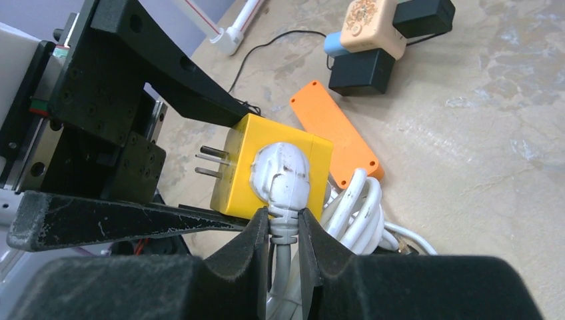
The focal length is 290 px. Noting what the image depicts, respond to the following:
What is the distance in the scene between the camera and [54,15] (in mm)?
502

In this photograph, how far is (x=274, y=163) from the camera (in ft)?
0.48

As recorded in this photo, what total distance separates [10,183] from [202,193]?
357 millimetres

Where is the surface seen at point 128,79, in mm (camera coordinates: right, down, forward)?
(-82, -44, 148)

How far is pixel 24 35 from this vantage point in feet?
0.36

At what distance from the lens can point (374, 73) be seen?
320 millimetres

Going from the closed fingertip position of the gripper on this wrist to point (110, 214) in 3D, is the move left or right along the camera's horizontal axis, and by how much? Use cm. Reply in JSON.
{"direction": "left", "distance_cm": 7.7}

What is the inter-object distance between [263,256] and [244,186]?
74mm

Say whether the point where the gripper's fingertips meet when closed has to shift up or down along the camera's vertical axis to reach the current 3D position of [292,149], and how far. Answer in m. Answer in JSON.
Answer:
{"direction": "up", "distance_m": 0.034}

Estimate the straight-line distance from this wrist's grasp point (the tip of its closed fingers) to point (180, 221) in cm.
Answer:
5.5

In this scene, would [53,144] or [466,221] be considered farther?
[466,221]

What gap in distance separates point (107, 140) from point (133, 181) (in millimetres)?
35

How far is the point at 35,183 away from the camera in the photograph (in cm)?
11.7

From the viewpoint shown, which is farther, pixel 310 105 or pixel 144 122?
pixel 310 105

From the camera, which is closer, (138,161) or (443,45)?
(138,161)

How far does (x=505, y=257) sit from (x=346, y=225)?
0.574 feet

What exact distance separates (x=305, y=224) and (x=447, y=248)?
21.3cm

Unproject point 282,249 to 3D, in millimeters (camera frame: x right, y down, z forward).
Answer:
(-2, 40, 135)

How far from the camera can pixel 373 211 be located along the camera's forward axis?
0.17 m

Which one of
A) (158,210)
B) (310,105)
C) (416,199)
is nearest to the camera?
(158,210)

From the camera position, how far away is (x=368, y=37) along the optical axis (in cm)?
31.0

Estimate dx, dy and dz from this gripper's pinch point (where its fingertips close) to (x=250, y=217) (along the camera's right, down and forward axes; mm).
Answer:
(-19, 3, 12)

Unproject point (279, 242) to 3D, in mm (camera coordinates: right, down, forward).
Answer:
(-4, 36, 134)

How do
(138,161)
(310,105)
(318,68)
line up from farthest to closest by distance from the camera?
(318,68) → (310,105) → (138,161)

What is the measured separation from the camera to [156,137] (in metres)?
0.20

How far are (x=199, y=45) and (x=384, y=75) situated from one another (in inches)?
19.20

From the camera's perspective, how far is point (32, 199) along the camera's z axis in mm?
105
